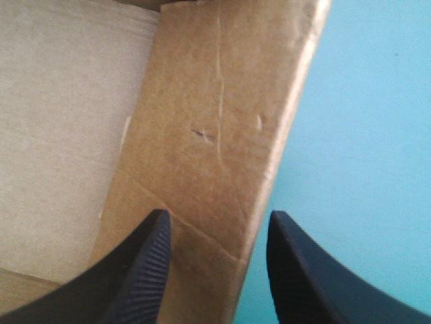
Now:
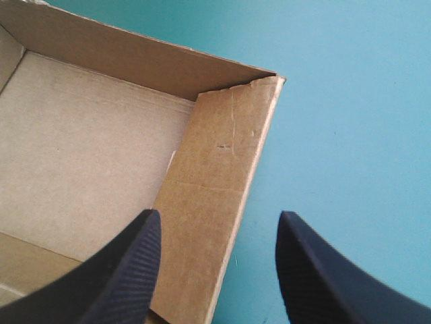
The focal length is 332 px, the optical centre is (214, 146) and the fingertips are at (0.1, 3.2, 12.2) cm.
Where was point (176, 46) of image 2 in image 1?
out of view
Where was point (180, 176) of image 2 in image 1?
[136, 170]
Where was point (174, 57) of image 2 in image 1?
out of view
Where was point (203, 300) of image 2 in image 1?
out of view
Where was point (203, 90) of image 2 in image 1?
[168, 0]
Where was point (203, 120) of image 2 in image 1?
[168, 65]
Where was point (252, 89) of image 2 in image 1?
[260, 5]
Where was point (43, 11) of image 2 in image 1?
out of view
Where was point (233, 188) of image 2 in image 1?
[220, 243]
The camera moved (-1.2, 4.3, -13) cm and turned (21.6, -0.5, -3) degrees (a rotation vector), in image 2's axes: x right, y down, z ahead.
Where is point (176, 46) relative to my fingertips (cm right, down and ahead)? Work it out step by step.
Match in image 1: out of view, so can't triangulate
Depth: about 25.1 cm
Right of the camera = (x - centre x) * depth / focal length = (176 - 214) * 25.1 / 332 = -2.9 cm
Down from the camera = (y - centre y) * depth / focal length = (46 - 146) * 25.1 / 332 = -7.6 cm
From the fingertips = (right, down, depth) - fingertips = (-2.9, -7.6, 25.1) - (0.1, 3.2, 12.2) = (-3.0, -10.8, 12.9) cm
Would closing now pinch that exact spot? no
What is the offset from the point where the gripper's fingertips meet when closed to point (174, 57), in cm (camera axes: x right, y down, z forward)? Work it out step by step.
Match in image 1: out of view, so can't triangulate
Depth: about 26.8 cm
Right of the camera = (x - centre x) * depth / focal length = (174 - 214) * 26.8 / 332 = -3.2 cm
Down from the camera = (y - centre y) * depth / focal length = (57 - 146) * 26.8 / 332 = -7.2 cm
From the fingertips = (right, down, depth) - fingertips = (-3.2, -7.2, 26.8) - (0.1, 3.2, 12.2) = (-3.3, -10.4, 14.6) cm
Would closing now pinch that exact spot? no
